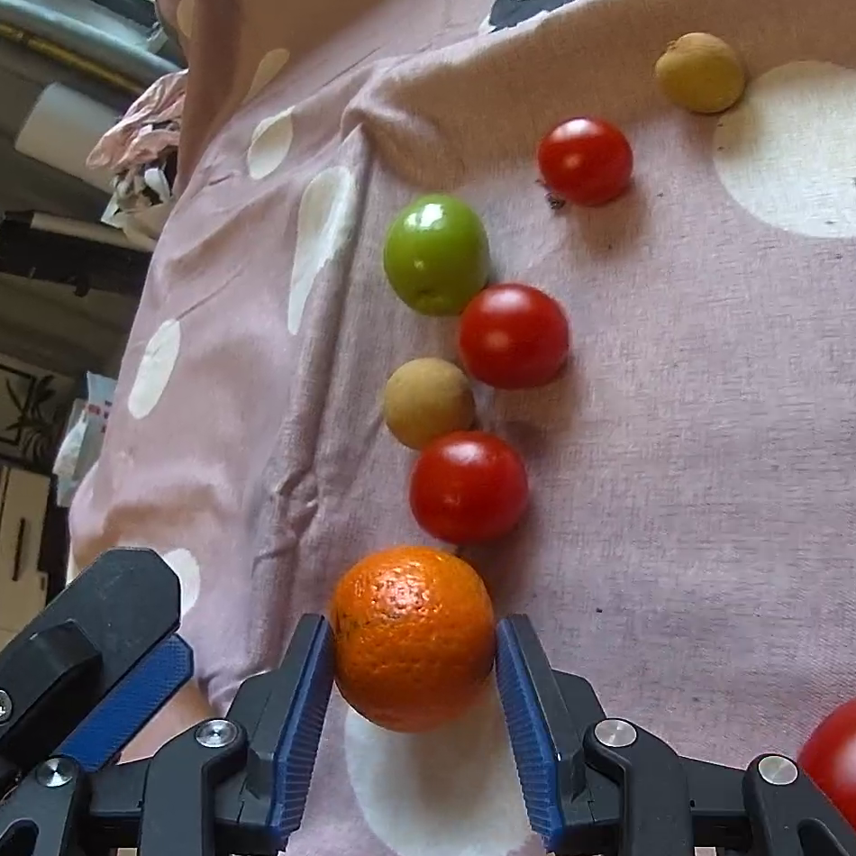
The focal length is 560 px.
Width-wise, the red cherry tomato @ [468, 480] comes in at 28mm.
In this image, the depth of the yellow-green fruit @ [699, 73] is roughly 110mm.
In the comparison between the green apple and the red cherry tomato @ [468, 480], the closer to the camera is the red cherry tomato.
